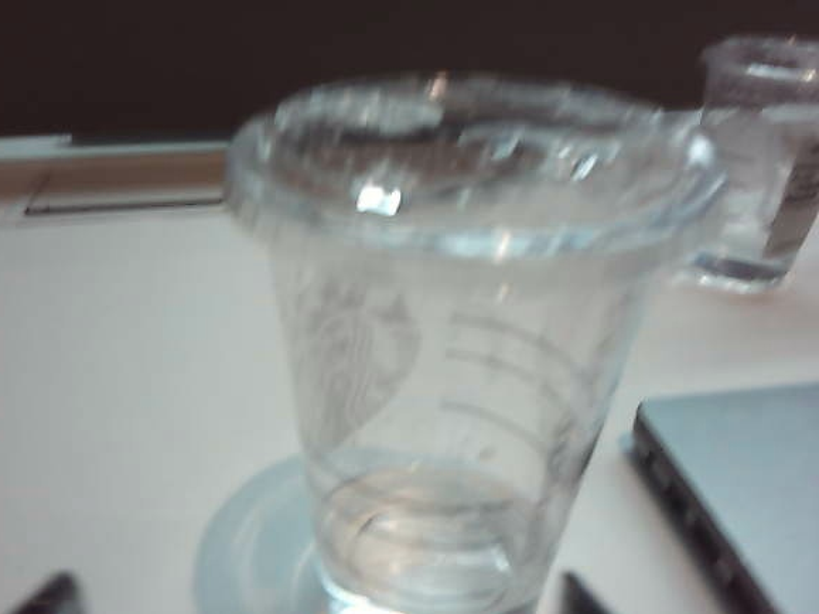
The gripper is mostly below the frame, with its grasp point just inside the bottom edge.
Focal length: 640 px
gripper lateral delta to the laptop seen at (x=729, y=459) (millimeters; use signs: + is right): +135
remaining fingertip advance to the laptop seen at (x=729, y=459) (millimeters): 120
